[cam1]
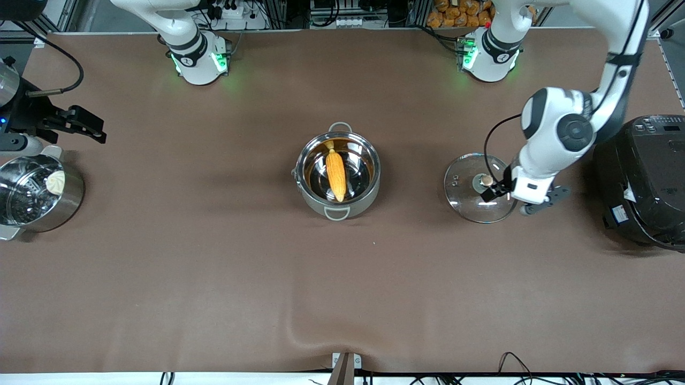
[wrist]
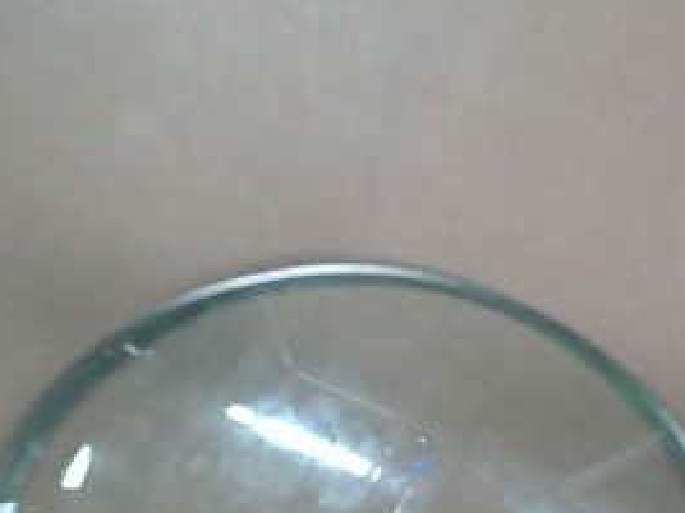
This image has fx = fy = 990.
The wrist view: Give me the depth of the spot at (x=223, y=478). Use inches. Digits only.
11.8
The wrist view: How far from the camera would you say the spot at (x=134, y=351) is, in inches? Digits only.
11.8
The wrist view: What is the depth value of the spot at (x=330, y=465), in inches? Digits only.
11.5
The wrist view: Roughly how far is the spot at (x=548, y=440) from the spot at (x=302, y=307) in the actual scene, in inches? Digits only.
3.2
